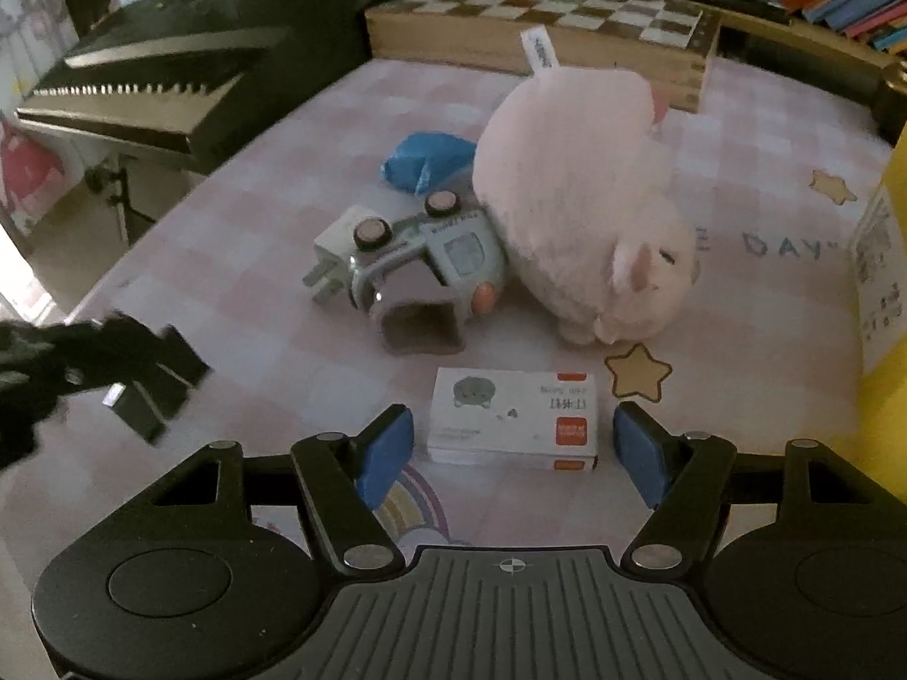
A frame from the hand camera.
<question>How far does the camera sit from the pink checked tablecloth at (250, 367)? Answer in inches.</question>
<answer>About 7.3 inches</answer>
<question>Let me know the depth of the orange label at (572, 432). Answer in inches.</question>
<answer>About 6.0 inches</answer>
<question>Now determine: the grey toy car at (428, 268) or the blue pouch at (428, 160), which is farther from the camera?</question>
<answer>The blue pouch</answer>
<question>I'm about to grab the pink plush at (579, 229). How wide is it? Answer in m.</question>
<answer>About 0.067 metres</answer>
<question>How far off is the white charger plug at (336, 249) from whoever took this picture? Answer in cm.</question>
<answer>About 19.3 centimetres</answer>
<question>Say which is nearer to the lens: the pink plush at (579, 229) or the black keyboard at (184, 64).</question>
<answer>The pink plush</answer>
